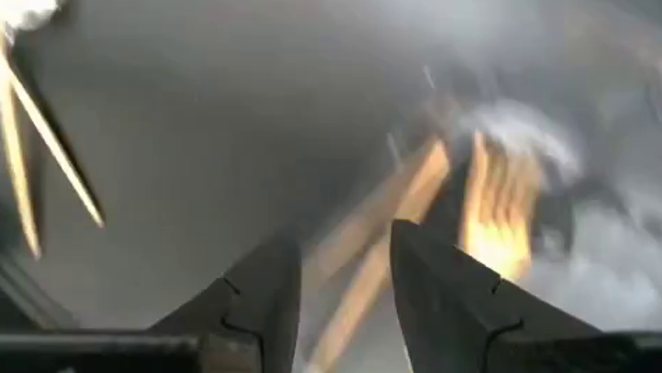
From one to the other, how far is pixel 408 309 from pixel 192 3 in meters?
0.239

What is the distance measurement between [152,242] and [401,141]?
0.170 meters

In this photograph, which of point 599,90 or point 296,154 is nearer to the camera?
point 599,90

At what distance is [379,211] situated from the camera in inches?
9.60

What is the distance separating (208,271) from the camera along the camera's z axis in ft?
0.911

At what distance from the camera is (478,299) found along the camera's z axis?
69 millimetres

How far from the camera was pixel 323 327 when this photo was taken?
259mm

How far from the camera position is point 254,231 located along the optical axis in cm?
26.6

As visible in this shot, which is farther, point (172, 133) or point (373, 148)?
point (172, 133)

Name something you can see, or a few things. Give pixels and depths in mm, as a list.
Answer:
- gold fork [495,211]: 225 mm

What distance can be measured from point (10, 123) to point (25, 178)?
0.136 feet

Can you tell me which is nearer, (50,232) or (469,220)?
(469,220)

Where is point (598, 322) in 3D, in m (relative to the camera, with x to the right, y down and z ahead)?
(0.122, 0.062, 0.218)

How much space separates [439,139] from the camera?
22.9cm

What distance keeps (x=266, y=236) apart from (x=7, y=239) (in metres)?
0.212

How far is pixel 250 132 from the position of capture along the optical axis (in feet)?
0.854

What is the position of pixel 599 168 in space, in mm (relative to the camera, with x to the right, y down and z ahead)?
(119, -8, 209)

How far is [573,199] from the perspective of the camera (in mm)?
214
